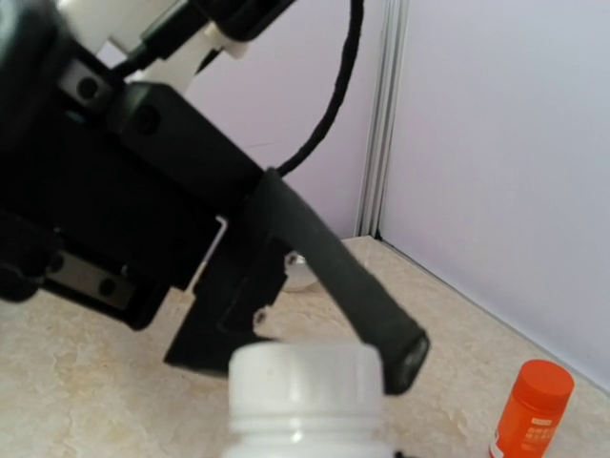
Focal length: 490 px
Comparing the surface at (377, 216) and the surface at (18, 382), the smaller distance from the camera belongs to the surface at (18, 382).
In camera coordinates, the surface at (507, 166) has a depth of 0.689 m.
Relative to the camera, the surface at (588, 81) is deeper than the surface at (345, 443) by 0.480 m.
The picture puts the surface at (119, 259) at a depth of 0.135 m.
